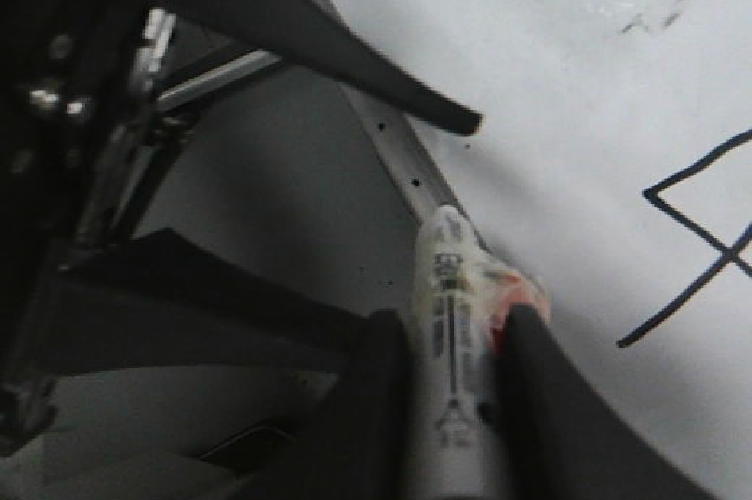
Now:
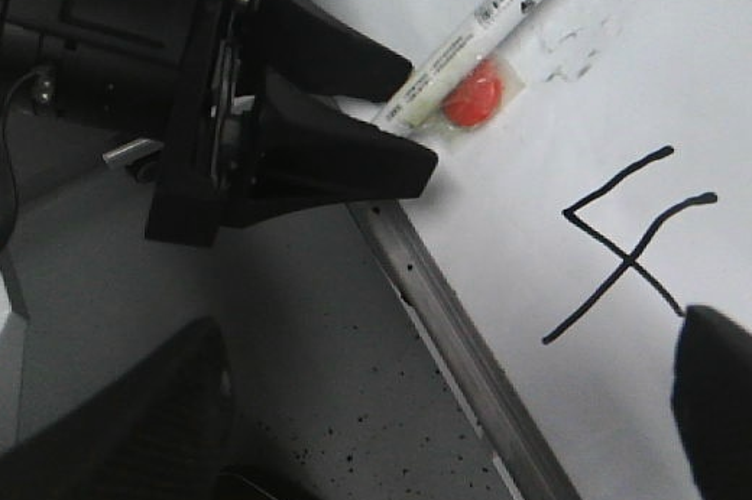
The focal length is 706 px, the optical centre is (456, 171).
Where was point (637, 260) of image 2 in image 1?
[740, 255]
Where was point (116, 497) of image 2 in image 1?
on the gripper
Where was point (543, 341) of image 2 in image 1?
[618, 344]
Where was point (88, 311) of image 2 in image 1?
hidden
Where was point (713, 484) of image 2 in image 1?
on the gripper
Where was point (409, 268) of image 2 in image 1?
hidden
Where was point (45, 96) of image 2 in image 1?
moved
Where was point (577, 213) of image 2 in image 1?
[662, 194]
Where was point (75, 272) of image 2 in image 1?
hidden
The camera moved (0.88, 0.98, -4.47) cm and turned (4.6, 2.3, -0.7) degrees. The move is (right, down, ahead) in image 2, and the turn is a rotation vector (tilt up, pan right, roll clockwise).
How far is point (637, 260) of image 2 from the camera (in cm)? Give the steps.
In image 1: (740, 255)
Lens distortion: small
Without the rotation = (740, 255) rotated by (-4.6, -2.3, 0.7) degrees = (710, 315)
Shift in x = 710 - 637 = 73 px
Pixels from centre = 710 - 456 = 254 px
Depth = (focal length × move right - pixels from centre × move ahead) / shift = (706 × 0.88 - 254 × (-4.47)) / 73 = (621.28 - (-1135.38)) / 73 = 1756.66 / 73 = 24.1 cm
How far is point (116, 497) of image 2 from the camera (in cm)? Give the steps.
In image 1: it moves with the camera, so can't triangulate
Estimated depth ≈ 7.9 cm
